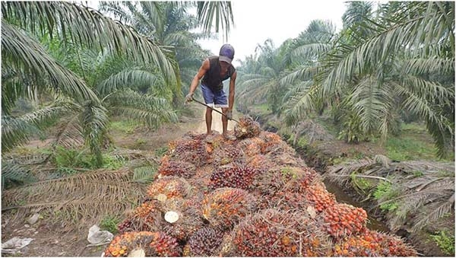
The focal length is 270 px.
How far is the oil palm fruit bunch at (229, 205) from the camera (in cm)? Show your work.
Edge pixels: (201, 206), (254, 206)
True size ≈ 33.6 cm
Size in the image = 254 − 201 = 53 px
Distance from the camera = focal length × true size / size in the image = 270 × 33.6 / 53 = 171.2 cm
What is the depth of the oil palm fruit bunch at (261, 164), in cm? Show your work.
Edge pixels: (250, 157), (270, 169)
True size ≈ 22.1 cm
Size in the image = √((270 − 250)² + (169 − 157)²) = 23 px
Distance from the camera = focal length × true size / size in the image = 270 × 22.1 / 23 = 259.4 cm
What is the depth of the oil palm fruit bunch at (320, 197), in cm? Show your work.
Edge pixels: (309, 185), (326, 208)
True size ≈ 20.4 cm
Size in the image = √((326 − 309)² + (208 − 185)²) = 29 px
Distance from the camera = focal length × true size / size in the image = 270 × 20.4 / 29 = 189.9 cm
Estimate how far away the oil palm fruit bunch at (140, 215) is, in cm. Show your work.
Edge pixels: (118, 226), (160, 226)
True size ≈ 27.6 cm
Size in the image = 160 − 118 = 42 px
Distance from the camera = focal length × true size / size in the image = 270 × 27.6 / 42 = 177.4 cm
